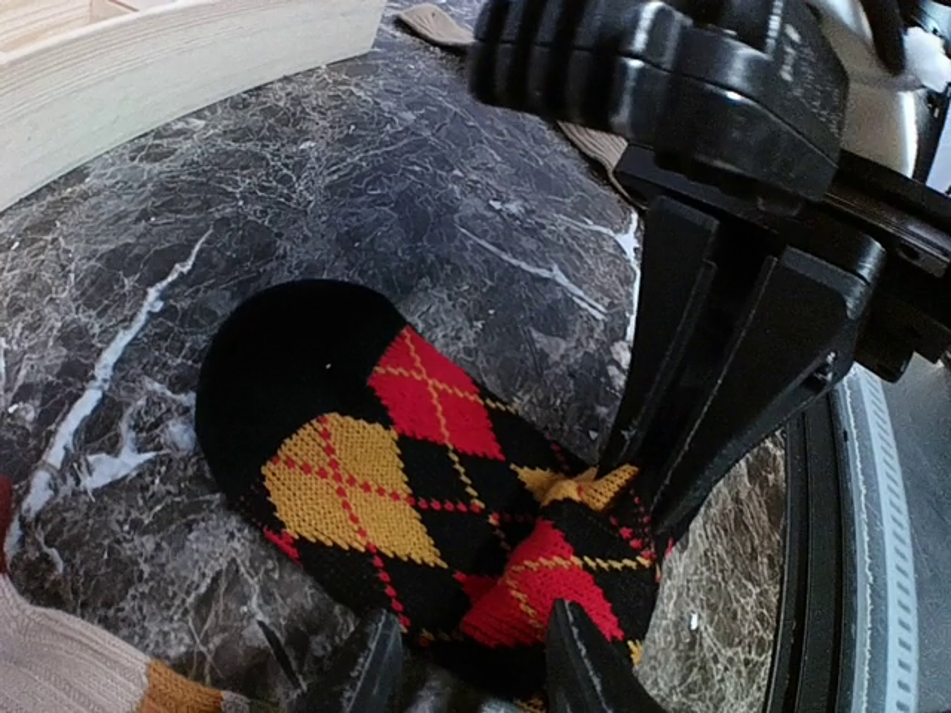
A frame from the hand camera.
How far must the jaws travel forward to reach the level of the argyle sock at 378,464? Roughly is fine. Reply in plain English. The fingertips would draw even with the argyle sock at 378,464 after a forward move of 0.04 meters.
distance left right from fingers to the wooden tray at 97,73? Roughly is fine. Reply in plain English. Measured left/right from the fingertips, the wooden tray sits 0.13 meters to the left.
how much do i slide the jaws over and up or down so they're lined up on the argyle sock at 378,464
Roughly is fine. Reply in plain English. For the TCP to aim directly at the argyle sock at 378,464, the required in-plane correction is 0.02 meters to the left and 0.02 meters up.
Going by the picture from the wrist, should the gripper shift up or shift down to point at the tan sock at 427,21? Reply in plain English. To point straight at the tan sock at 427,21, the robot's hand shifts in its camera picture up.
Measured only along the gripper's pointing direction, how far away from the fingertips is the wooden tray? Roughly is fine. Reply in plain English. Counting only the direction the gripper points, the wooden tray is ahead of the jaw tips by 0.09 meters.
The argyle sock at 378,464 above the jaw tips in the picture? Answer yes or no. Yes.
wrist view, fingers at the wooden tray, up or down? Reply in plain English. As shown by the wrist cam, the gripper reaches the wooden tray in aim by moving up.
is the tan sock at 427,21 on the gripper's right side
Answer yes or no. no
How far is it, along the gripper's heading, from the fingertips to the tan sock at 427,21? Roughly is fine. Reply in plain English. Along where the gripper points, the separation between its tips and the tan sock at 427,21 is 0.36 meters.
